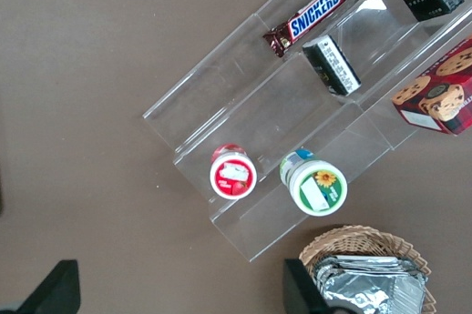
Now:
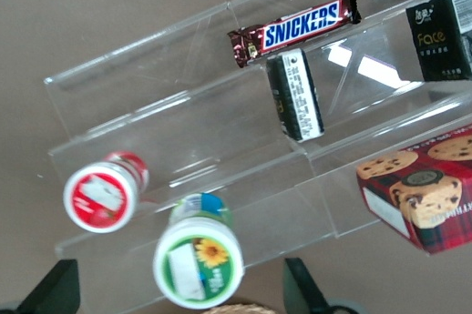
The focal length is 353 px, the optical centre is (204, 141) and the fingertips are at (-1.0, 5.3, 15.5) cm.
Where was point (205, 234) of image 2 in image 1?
[318, 168]
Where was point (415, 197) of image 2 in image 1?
[436, 103]
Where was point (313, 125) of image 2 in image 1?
[352, 81]
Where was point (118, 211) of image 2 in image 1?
[247, 180]
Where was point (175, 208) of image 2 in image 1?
[281, 167]
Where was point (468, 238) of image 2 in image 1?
out of view
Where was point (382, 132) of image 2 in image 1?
[401, 69]
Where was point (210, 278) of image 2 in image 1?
[330, 193]
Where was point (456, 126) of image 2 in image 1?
[449, 48]
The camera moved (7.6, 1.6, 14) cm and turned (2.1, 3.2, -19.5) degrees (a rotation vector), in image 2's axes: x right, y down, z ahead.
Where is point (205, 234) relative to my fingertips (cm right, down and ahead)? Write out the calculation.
Same point in image 1: (318, 168)
Lens distortion: small
With the camera's turn undone = (318, 168) rotated by (-2.1, -3.2, 19.5) degrees = (280, 213)
Disparity in x = 280 - 205 = 75 px
Pixels from centre = 280 - 204 = 76 px
Depth = (focal length * move right - pixels from centre * move ahead) / disparity = (353 * 7.6 - 76 * 14) / 75 = (2682.8 - 1064) / 75 = 1618.8 / 75 = 21.6 cm
Right of the camera = (x - centre x) * depth / focal length = (205 - 204) * 21.6 / 353 = 0.1 cm
Down from the camera = (y - centre y) * depth / focal length = (234 - 141) * 21.6 / 353 = 5.7 cm
Offset = (right, down, depth) - fingertips = (0.1, 5.7, 21.6) - (-1.0, 5.3, 15.5) = (1.1, 0.4, 6.1) cm
Between the fingers? no
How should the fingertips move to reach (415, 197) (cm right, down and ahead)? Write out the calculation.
Same point in image 1: (436, 103)
Lens distortion: small
With the camera's turn undone = (436, 103) rotated by (-2.1, -3.2, 19.5) degrees = (406, 190)
Disparity in x = 406 - 415 = -9 px, too small to triangulate
Estimated depth ≈ 20.9 cm
Right of the camera ≈ 12.7 cm
Down from the camera ≈ 3.3 cm
Offset = (right, down, depth) - fingertips = (12.7, 3.3, 20.9) - (-1.0, 5.3, 15.5) = (13.7, -2.0, 5.4) cm
Between the fingers? no
